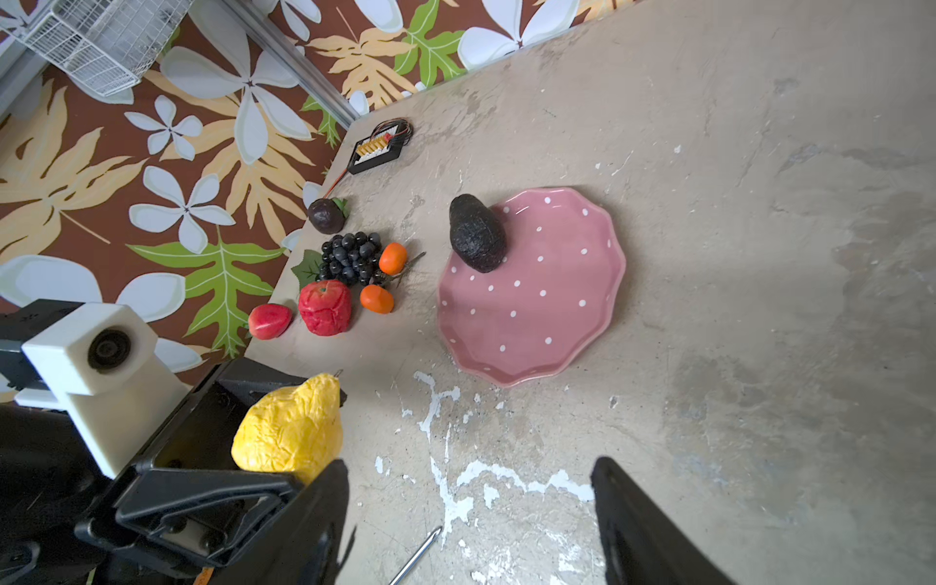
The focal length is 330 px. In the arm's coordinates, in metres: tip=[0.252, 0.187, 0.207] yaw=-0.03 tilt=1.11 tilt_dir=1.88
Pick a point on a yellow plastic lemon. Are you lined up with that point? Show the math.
Yellow plastic lemon: pixel (290, 435)
Where the gripper would land if it went straight down: (617, 489)
Error right in the image ≈ -0.114 m
Error up in the image ≈ 0.022 m
Image right, in the arm's axes = (cos(yaw), sin(yaw)) = (cos(-0.03), sin(-0.03)) = (1.000, -0.030)
Image up, in the arm's axes = (-sin(yaw), cos(yaw)) = (0.030, 1.000)
Move = error right × image right + error up × image up = -0.114 × (1.000, -0.030) + 0.022 × (0.030, 1.000) = (-0.113, 0.025) m
Target = tip + move = (0.252, 0.187) + (-0.113, 0.025) = (0.139, 0.212) m
Distance to move = √((-0.113)² + 0.025²) = 0.116 m
Lined up (within 0.02 m)? 0.116 ≥ 0.02, so no
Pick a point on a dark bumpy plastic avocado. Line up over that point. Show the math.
Dark bumpy plastic avocado: pixel (476, 232)
Where the gripper would land if it went straight down: (617, 489)
Error right in the image ≈ -0.071 m
Error up in the image ≈ 0.207 m
Image right, in the arm's axes = (cos(yaw), sin(yaw)) = (cos(-0.03), sin(-0.03)) = (1.000, -0.030)
Image up, in the arm's axes = (-sin(yaw), cos(yaw)) = (0.030, 1.000)
Move = error right × image right + error up × image up = -0.071 × (1.000, -0.030) + 0.207 × (0.030, 1.000) = (-0.065, 0.209) m
Target = tip + move = (0.252, 0.187) + (-0.065, 0.209) = (0.187, 0.396) m
Distance to move = √((-0.065)² + 0.209²) = 0.219 m
Already lined up (within 0.02 m)? 0.219 ≥ 0.02, so no
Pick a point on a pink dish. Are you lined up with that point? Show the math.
Pink dish: pixel (521, 315)
Where the gripper would land if it went straight down: (617, 489)
Error right in the image ≈ -0.054 m
Error up in the image ≈ 0.138 m
Image right, in the arm's axes = (cos(yaw), sin(yaw)) = (cos(-0.03), sin(-0.03)) = (1.000, -0.030)
Image up, in the arm's axes = (-sin(yaw), cos(yaw)) = (0.030, 1.000)
Move = error right × image right + error up × image up = -0.054 × (1.000, -0.030) + 0.138 × (0.030, 1.000) = (-0.050, 0.140) m
Target = tip + move = (0.252, 0.187) + (-0.050, 0.140) = (0.202, 0.327) m
Distance to move = √((-0.050)² + 0.140²) = 0.149 m
Lined up (within 0.02 m)? 0.149 ≥ 0.02, so no
